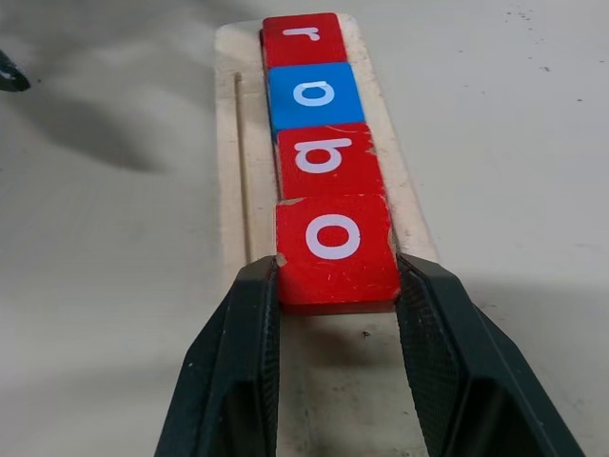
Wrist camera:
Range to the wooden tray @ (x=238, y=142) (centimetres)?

13.1

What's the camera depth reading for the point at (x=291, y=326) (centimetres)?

10.1

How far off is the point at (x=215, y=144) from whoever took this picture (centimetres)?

13.5

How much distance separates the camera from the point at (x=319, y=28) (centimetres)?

15.1

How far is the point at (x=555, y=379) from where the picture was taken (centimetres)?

9.3

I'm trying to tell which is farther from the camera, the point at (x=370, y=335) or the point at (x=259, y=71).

point at (x=259, y=71)

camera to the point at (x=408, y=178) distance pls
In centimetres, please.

12.2

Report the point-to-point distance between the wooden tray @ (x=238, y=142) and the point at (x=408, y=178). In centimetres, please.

5.9

